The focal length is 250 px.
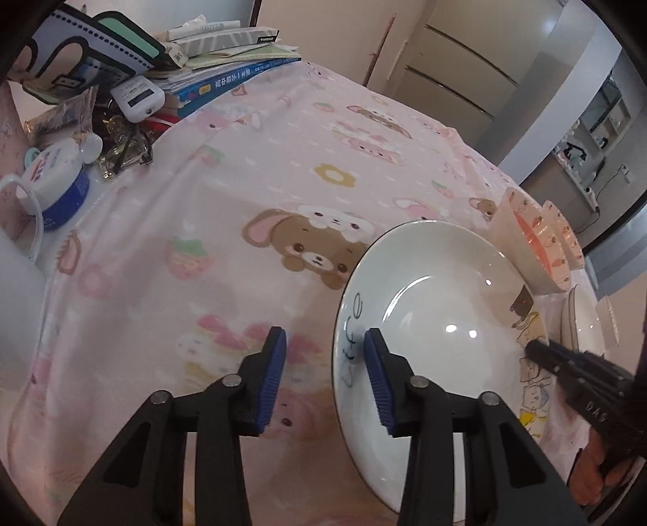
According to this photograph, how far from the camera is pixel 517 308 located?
0.169 metres

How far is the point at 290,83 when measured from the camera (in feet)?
0.928

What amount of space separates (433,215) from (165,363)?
244 mm

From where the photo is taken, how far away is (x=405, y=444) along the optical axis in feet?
0.360

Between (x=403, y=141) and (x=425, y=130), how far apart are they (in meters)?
0.102

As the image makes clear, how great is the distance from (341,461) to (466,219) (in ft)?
0.832

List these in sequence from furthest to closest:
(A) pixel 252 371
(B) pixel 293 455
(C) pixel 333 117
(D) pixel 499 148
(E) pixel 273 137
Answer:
(D) pixel 499 148 → (C) pixel 333 117 → (E) pixel 273 137 → (B) pixel 293 455 → (A) pixel 252 371

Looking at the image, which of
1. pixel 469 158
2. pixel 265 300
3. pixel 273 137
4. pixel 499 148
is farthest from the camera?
pixel 499 148

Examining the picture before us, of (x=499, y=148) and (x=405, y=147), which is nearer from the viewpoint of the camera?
(x=405, y=147)

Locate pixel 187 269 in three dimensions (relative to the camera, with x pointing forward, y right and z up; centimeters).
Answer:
(12.9, -7.8, 0.0)

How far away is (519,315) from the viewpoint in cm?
16.7

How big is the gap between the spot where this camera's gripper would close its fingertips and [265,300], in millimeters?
37

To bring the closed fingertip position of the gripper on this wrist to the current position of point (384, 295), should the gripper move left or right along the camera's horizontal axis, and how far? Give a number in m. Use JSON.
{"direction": "right", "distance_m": 0.037}

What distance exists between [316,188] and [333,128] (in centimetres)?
11.3

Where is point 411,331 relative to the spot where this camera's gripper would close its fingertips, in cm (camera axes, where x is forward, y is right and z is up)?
(1.6, 5.7, -0.4)

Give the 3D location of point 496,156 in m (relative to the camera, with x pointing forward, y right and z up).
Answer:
(1.142, 1.082, 0.702)

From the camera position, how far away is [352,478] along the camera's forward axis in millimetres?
100

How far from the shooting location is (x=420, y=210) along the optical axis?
217 millimetres

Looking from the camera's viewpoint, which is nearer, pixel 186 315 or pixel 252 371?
pixel 252 371

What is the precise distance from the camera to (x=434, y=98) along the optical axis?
87.2 cm

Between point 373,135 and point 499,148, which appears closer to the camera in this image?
point 373,135

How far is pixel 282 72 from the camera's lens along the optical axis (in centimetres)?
28.4

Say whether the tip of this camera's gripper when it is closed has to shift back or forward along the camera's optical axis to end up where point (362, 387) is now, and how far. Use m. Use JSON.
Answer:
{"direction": "back", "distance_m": 0.020}

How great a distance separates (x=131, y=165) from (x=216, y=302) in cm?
14.3

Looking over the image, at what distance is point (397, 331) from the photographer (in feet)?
0.471

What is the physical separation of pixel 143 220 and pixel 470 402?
0.195 metres

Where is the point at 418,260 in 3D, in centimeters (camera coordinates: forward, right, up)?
(15.7, 6.4, 0.6)
